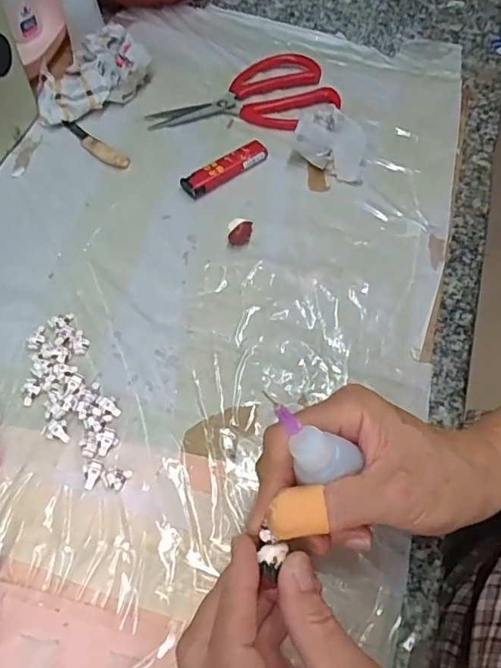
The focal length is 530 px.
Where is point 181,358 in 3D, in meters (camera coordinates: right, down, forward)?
(-0.045, 0.016, 0.347)

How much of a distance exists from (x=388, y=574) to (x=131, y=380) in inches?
7.39

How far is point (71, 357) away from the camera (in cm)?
34.2

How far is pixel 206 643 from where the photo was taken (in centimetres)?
20.3

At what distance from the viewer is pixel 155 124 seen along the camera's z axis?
46.8 centimetres

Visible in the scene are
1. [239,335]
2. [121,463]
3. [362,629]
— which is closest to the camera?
[362,629]

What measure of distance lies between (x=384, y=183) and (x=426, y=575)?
293mm

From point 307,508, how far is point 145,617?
0.369 feet

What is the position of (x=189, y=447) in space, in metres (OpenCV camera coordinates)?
(-0.036, 0.068, 0.315)

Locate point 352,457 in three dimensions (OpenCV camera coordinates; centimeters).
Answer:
(4.6, 5.6, 23.8)

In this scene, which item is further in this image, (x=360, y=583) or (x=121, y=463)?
(x=121, y=463)

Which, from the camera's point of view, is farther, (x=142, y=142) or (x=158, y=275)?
(x=142, y=142)

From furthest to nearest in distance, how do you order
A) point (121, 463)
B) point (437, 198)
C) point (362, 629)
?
point (437, 198) > point (121, 463) > point (362, 629)

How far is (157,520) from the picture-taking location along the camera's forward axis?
292mm

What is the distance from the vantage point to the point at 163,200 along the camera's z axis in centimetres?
41.9

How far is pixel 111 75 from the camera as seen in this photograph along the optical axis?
47.4cm

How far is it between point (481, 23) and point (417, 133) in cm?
23.2

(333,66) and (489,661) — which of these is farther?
(333,66)

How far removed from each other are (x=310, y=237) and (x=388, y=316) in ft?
0.28

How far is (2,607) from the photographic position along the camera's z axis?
270 millimetres

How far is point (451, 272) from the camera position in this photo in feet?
1.31

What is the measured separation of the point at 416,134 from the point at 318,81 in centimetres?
10.7

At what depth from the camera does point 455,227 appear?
426 millimetres
